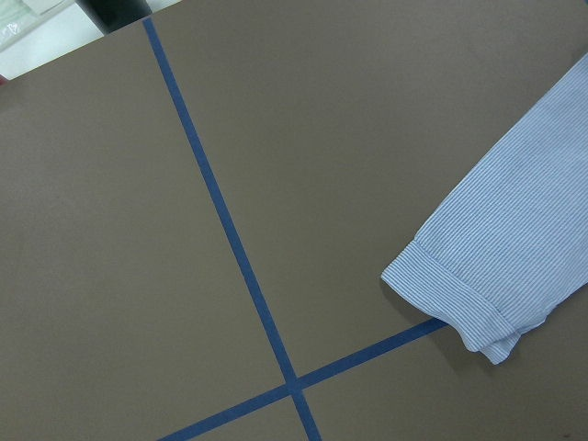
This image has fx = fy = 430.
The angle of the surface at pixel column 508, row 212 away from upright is 88 deg.
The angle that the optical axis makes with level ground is 76 deg.
